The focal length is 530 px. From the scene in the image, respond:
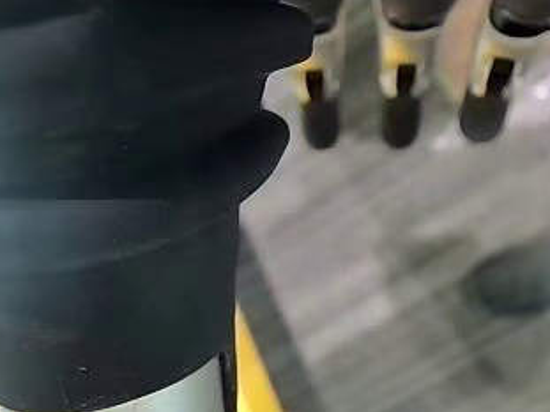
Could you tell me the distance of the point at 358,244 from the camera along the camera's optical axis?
0.592m

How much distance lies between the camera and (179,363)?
2.99 inches

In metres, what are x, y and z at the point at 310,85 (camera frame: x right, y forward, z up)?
(0.013, 0.196, 0.044)

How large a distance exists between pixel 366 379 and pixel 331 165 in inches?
9.54

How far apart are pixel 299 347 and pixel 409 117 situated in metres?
0.424

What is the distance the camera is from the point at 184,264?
7.0 centimetres

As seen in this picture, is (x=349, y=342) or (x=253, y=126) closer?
(x=253, y=126)

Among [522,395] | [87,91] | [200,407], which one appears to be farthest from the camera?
[522,395]

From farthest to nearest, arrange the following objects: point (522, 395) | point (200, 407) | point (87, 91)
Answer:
point (522, 395) > point (200, 407) > point (87, 91)

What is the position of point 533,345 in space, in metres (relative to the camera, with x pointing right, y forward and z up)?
(0.257, 0.509, -0.139)

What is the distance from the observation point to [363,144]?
596 mm

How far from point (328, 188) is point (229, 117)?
55.0cm

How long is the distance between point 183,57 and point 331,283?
1.843 ft

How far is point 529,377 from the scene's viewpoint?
509 millimetres

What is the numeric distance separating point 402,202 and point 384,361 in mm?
175

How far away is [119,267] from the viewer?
0.066 meters

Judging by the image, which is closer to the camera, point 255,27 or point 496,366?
point 255,27

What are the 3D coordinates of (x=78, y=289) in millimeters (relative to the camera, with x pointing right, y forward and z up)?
(-23, 65, -10)

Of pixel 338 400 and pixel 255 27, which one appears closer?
pixel 255 27

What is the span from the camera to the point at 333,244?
1.983 feet

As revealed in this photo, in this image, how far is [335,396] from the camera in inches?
23.33

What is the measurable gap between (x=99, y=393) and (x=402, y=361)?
536 millimetres

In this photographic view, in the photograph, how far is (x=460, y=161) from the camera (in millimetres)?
548
